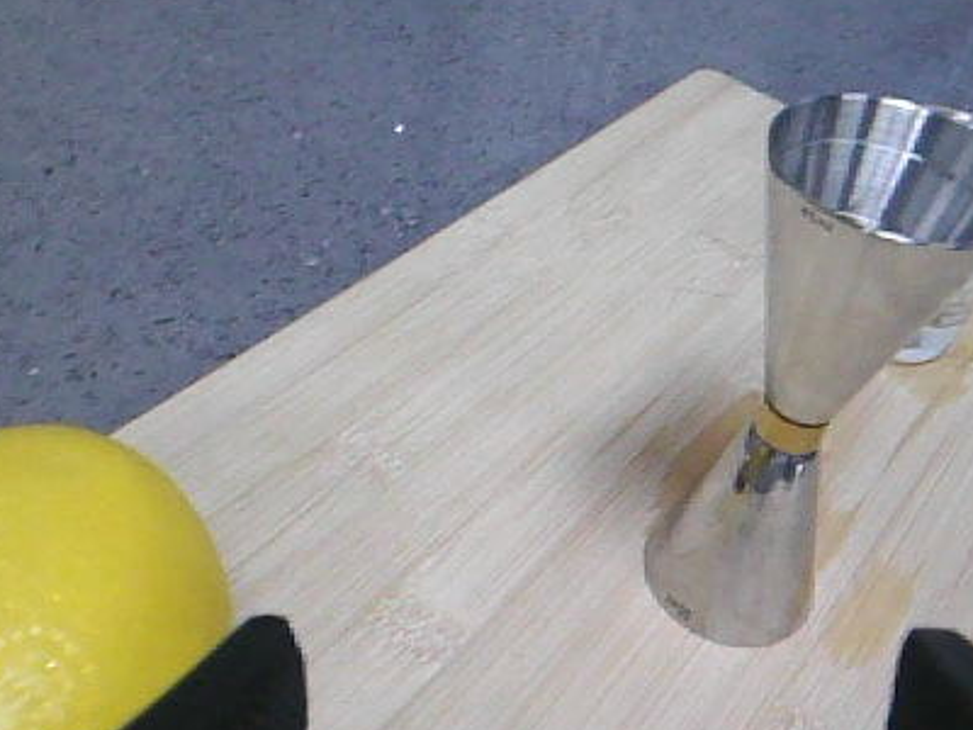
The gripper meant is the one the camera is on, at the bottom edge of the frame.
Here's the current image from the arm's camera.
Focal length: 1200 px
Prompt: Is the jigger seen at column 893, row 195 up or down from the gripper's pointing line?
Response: up

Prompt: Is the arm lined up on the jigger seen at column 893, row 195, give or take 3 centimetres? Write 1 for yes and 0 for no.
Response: 0

